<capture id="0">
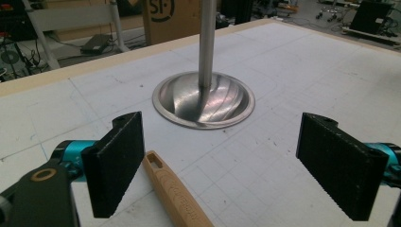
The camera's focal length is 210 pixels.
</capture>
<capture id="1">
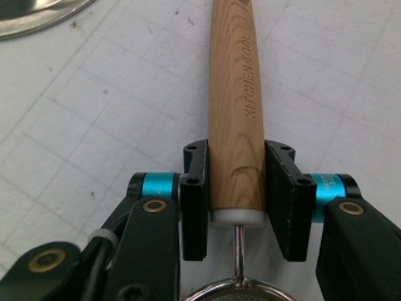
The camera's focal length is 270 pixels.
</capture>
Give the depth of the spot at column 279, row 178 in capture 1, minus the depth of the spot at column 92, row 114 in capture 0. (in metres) -0.189 m
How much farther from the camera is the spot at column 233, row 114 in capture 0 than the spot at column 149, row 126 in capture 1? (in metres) 0.145 m
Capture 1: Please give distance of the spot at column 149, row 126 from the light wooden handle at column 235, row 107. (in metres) around 0.049 m
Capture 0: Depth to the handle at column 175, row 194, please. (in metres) around 0.163 m
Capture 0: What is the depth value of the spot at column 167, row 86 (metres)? around 0.310 m
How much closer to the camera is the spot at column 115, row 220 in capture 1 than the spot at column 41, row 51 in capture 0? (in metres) 1.784 m
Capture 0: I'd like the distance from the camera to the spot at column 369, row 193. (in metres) around 0.066 m
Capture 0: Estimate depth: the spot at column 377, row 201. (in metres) around 0.185 m
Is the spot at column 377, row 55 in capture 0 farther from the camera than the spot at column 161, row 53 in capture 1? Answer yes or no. yes
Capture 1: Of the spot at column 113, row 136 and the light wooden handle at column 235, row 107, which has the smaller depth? the light wooden handle at column 235, row 107
